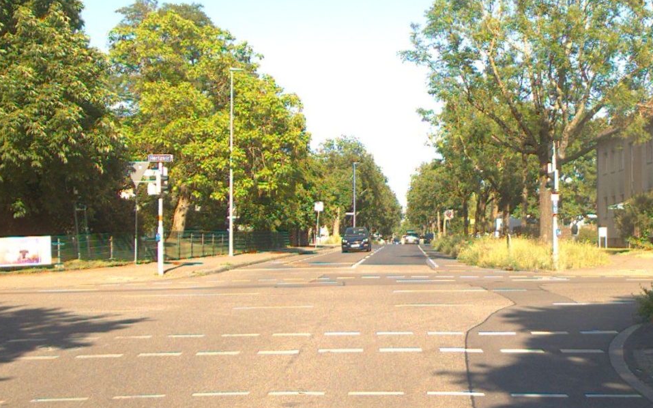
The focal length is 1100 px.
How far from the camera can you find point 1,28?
34.5 metres

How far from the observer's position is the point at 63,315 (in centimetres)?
2001

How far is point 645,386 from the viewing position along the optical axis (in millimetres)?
10114

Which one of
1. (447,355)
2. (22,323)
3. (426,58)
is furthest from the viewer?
(426,58)

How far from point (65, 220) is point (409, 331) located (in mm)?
25853

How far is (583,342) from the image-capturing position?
1362 cm

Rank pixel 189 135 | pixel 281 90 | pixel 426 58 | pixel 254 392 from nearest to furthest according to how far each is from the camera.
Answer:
pixel 254 392
pixel 426 58
pixel 189 135
pixel 281 90

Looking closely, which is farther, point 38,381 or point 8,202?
point 8,202

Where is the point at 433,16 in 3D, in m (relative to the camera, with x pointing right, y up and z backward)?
(3.88, 6.49, -39.83)

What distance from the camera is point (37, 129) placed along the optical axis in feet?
102

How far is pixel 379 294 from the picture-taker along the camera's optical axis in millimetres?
23572

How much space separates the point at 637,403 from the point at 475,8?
30273 mm

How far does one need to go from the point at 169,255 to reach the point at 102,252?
2.40 metres

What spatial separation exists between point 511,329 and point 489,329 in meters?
0.36

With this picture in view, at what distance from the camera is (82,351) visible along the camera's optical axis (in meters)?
13.8

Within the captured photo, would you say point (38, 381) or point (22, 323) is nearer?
point (38, 381)

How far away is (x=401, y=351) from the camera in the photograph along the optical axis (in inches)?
501

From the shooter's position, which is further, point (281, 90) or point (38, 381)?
point (281, 90)

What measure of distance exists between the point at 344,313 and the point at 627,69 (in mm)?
27425

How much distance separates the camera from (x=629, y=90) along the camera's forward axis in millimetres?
35907

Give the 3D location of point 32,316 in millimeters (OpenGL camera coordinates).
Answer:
(-5208, -1911, -20228)

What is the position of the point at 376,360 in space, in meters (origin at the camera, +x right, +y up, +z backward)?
(0.54, -1.63, -12.01)

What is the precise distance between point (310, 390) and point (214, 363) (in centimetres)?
262
